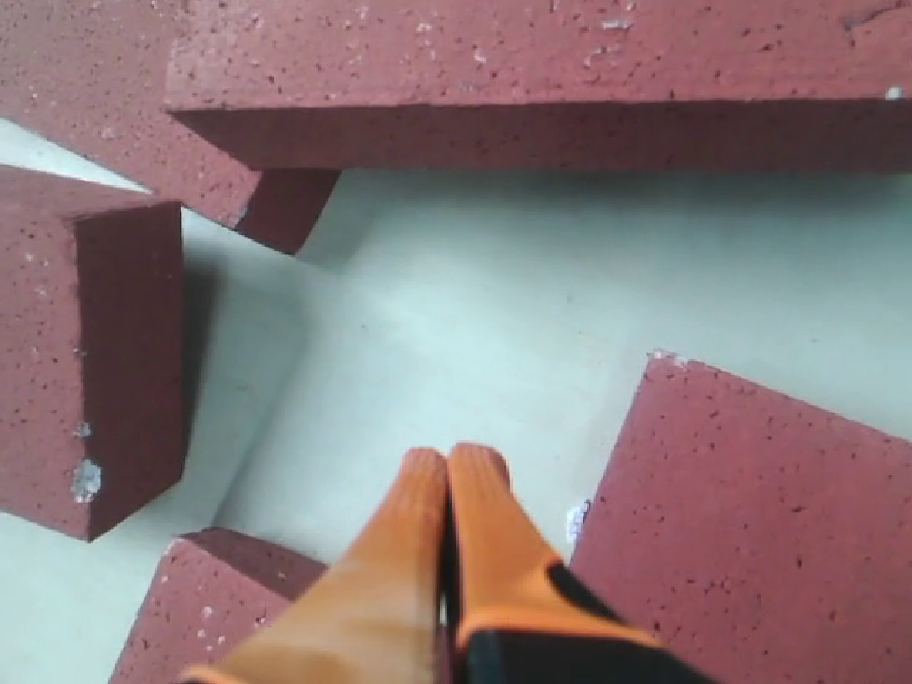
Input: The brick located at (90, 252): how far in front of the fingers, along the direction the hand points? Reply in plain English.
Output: Approximately 5 in.
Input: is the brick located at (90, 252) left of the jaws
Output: yep
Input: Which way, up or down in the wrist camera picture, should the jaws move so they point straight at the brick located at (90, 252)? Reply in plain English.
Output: Camera frame says up.
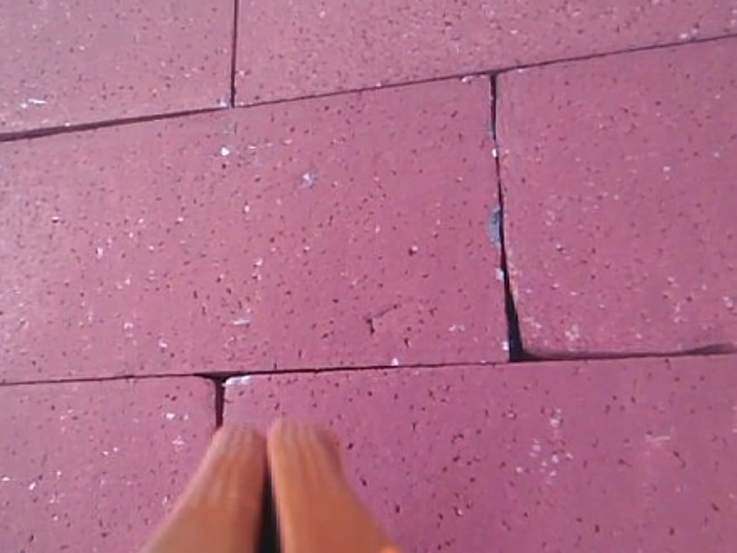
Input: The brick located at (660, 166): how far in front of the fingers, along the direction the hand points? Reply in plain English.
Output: Approximately 8 in.
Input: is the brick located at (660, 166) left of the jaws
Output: nope
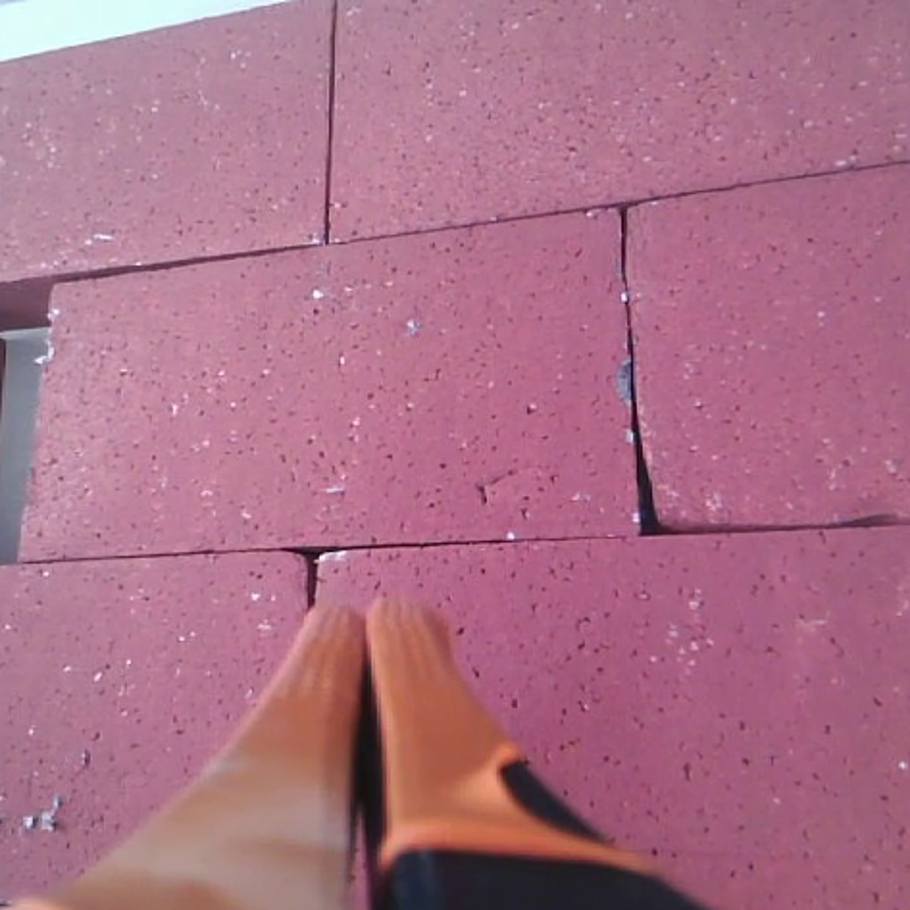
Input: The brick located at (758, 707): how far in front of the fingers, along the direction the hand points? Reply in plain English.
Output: Approximately 5 in.
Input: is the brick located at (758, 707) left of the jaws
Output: nope
